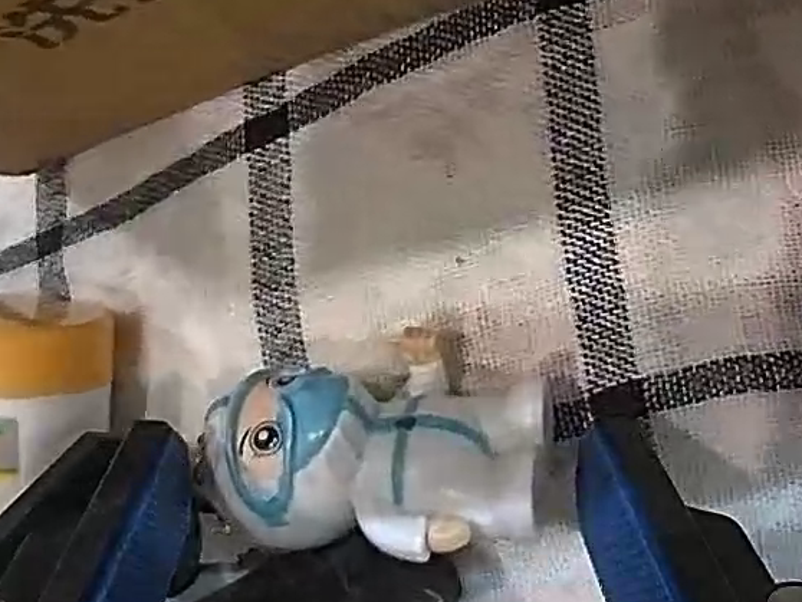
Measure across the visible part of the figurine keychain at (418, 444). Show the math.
Real size ≈ 4.6 cm
Edge pixels: (206, 427), (540, 455)
Apparent size = √((540 − 206)² + (455 − 427)²) = 335 px
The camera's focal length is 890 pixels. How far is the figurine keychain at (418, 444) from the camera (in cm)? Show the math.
Distance = focal length × real size / apparent size = 890 × 4.6 / 335 = 12.2 cm
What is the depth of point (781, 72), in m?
0.114
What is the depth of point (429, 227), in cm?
13.4
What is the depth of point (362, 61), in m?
0.139
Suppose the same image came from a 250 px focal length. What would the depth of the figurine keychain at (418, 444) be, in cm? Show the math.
Distance = focal length × real size / apparent size = 250 × 4.6 / 335 = 3.4 cm
